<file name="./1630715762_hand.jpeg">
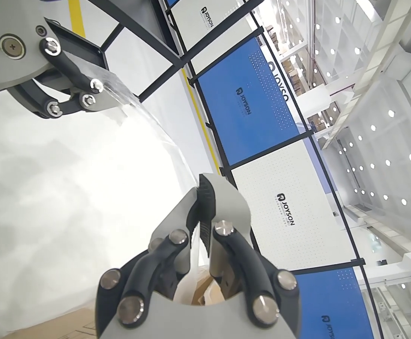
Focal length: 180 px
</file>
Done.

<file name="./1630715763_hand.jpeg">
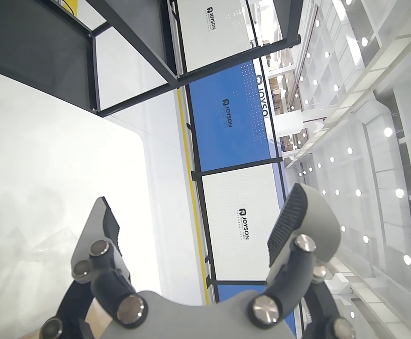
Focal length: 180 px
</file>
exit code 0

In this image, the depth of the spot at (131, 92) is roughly 154 centimeters.
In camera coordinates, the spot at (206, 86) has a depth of 253 centimeters.
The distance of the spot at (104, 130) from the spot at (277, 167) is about 206 centimeters.
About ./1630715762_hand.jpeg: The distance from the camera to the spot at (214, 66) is 259 centimeters.
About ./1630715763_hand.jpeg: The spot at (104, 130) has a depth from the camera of 42 centimeters.
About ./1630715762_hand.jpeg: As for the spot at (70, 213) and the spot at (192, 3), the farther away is the spot at (192, 3).
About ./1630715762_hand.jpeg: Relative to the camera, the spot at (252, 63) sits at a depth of 235 centimeters.
